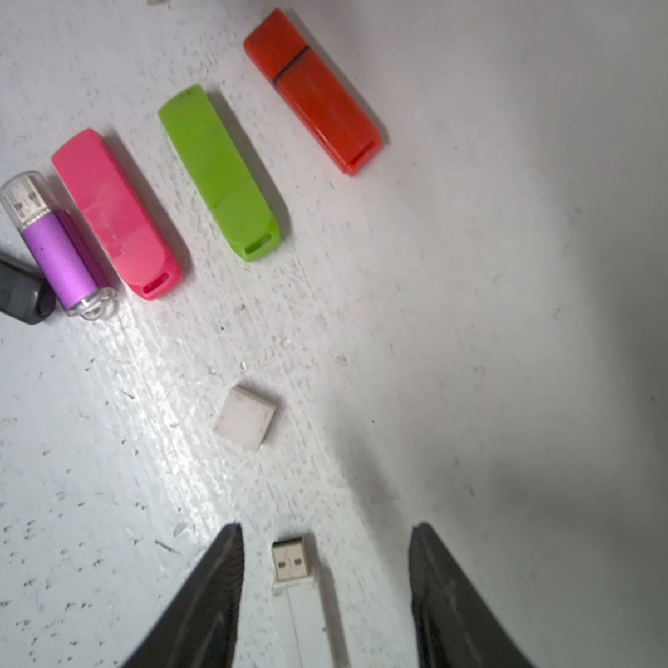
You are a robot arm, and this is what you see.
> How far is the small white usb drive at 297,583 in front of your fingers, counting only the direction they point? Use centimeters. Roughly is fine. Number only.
2
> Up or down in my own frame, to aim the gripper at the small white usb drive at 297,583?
down
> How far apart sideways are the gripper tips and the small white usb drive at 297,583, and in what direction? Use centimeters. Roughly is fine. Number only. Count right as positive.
-1
